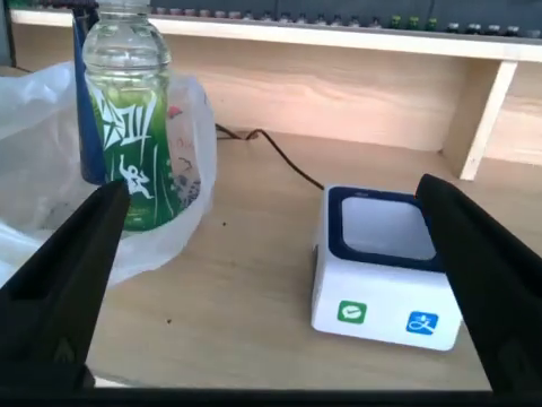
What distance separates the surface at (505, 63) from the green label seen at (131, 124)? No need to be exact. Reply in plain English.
The surface at (505, 63) and the green label seen at (131, 124) are 45 cm apart.
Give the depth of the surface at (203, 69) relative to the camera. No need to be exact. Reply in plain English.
From the look of it, the surface at (203, 69) is 64 cm from the camera.
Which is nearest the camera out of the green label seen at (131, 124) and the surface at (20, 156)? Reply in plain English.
Of the green label seen at (131, 124) and the surface at (20, 156), nearest the camera position is the green label seen at (131, 124).
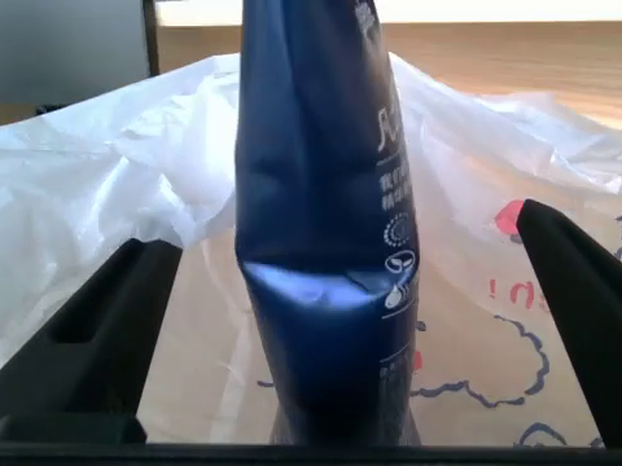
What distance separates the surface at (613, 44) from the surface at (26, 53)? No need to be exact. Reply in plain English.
The surface at (613, 44) and the surface at (26, 53) are 47 cm apart.
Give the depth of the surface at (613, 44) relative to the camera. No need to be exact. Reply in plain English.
From the look of it, the surface at (613, 44) is 29 cm from the camera.
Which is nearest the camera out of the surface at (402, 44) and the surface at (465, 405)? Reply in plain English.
Of the surface at (402, 44) and the surface at (465, 405), nearest the camera position is the surface at (465, 405).
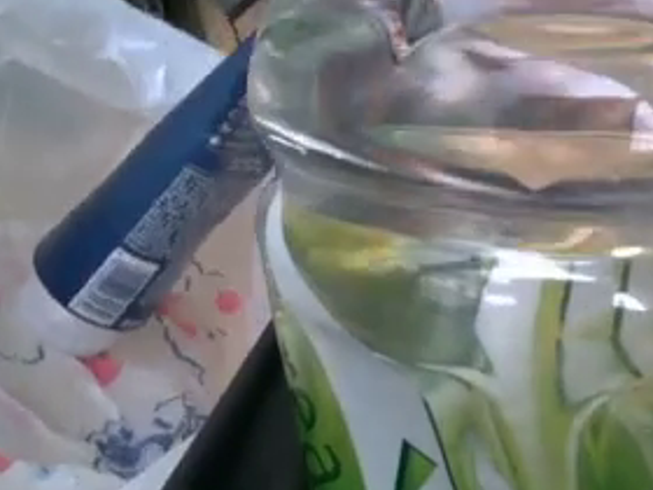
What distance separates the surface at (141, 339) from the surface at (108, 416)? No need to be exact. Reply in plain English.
The surface at (141, 339) and the surface at (108, 416) are 5 cm apart.
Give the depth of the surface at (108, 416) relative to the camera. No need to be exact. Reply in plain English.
From the look of it, the surface at (108, 416) is 37 cm from the camera.
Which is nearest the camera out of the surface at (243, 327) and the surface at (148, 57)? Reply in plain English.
Of the surface at (243, 327) and the surface at (148, 57), nearest the camera position is the surface at (148, 57).
